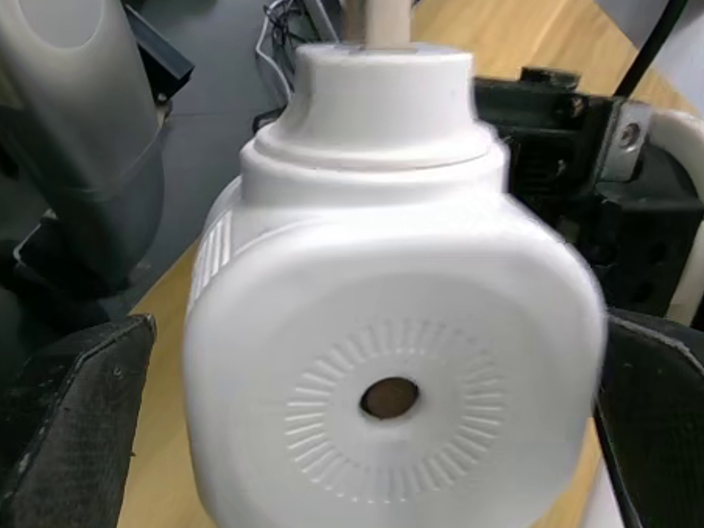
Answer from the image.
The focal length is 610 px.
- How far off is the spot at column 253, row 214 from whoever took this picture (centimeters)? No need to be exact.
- Approximately 9 cm.
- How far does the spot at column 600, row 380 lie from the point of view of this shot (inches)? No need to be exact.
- Approximately 4 in.
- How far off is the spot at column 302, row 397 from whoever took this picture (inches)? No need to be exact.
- Approximately 3 in.
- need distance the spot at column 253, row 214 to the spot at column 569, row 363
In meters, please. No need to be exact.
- Approximately 0.05 m.
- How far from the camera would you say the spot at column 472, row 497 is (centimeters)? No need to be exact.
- Approximately 10 cm.
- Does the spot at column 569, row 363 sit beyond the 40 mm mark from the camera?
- Yes.
